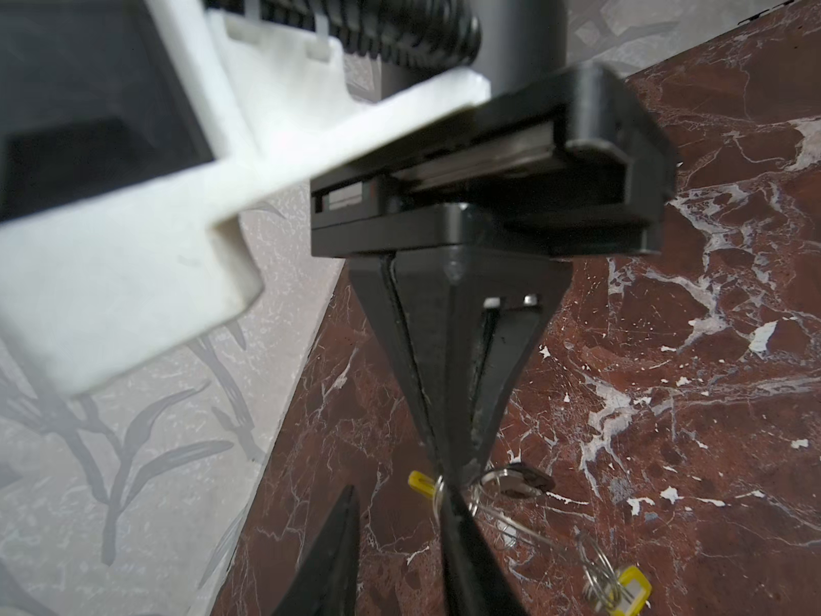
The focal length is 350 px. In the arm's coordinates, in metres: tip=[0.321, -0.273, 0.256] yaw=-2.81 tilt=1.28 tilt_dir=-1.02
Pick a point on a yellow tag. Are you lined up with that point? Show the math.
Yellow tag: at (628, 586)
Where the gripper would land if lowered vertically: (600, 587)
Error right in the image ≈ 0.016 m
Error up in the image ≈ 0.000 m
Image right, in the arm's axes = (cos(yaw), sin(yaw)) = (cos(-2.81), sin(-2.81)) = (-0.946, -0.326)
Image up, in the arm's axes = (-sin(yaw), cos(yaw)) = (0.326, -0.946)
Move = error right × image right + error up × image up = 0.016 × (-0.946, -0.326) + 0.000 × (0.326, -0.946) = (-0.015, -0.005) m
New position = tip + move = (0.321, -0.273) + (-0.015, -0.005) = (0.306, -0.278) m
Length of the move = √((-0.015)² + (-0.005)²) = 0.016 m
Lined up (within 0.02 m)? 0.016 < 0.02, so yes
